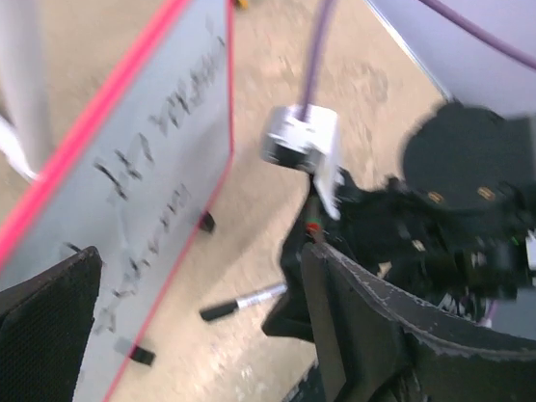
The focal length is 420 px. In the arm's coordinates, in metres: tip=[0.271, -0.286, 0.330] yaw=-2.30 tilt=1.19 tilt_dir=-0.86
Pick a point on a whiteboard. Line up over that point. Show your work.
Whiteboard: pixel (120, 195)
Where the gripper would land: (139, 289)
Gap right in the image ≈ -0.027 m
Gap up in the image ≈ 0.043 m
Image right, in the arm's axes = (cos(yaw), sin(yaw)) = (cos(-2.30), sin(-2.30)) = (-0.666, -0.746)
Image up, in the arm's axes = (-sin(yaw), cos(yaw)) = (0.746, -0.666)
Move = gap right × image right + gap up × image up = -0.027 × (-0.666, -0.746) + 0.043 × (0.746, -0.666) = (0.050, -0.008) m
Target = tip + move = (0.271, -0.286) + (0.050, -0.008) = (0.321, -0.294) m
Distance to move = √(0.050² + (-0.008)²) = 0.051 m
Lined up already (within 0.02 m)? 0.051 ≥ 0.02, so no
